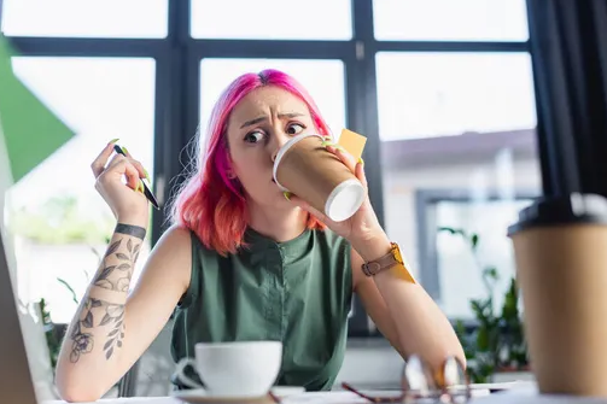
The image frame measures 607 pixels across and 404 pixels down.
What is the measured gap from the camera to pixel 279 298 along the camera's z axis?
1329 millimetres

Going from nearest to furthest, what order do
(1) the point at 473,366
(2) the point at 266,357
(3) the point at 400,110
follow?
1. (2) the point at 266,357
2. (1) the point at 473,366
3. (3) the point at 400,110

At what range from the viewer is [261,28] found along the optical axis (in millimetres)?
3018

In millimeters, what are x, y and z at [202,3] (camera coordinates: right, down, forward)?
(-492, -966, 3043)

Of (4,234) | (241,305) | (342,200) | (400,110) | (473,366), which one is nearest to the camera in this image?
(4,234)

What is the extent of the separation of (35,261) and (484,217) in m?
2.02

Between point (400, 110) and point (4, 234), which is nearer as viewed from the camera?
point (4, 234)

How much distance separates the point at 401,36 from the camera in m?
3.10

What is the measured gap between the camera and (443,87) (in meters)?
3.08

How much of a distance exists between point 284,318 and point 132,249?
395 millimetres

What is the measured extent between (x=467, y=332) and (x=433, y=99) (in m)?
1.13

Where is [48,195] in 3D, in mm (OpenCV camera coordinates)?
(-1103, -26, 2709)

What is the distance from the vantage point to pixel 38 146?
0.39 meters

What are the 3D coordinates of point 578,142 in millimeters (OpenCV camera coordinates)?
(1220, -262, 2760)

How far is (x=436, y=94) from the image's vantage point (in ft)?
10.1

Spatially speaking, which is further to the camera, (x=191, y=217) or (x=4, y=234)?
(x=191, y=217)

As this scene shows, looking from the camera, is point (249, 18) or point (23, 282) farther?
point (249, 18)

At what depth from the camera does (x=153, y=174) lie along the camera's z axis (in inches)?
109

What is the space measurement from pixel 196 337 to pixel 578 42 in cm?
236

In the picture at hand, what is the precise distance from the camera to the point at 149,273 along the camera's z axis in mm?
1228

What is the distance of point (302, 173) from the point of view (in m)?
0.93

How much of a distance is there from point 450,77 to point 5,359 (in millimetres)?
2991

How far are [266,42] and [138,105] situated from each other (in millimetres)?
668
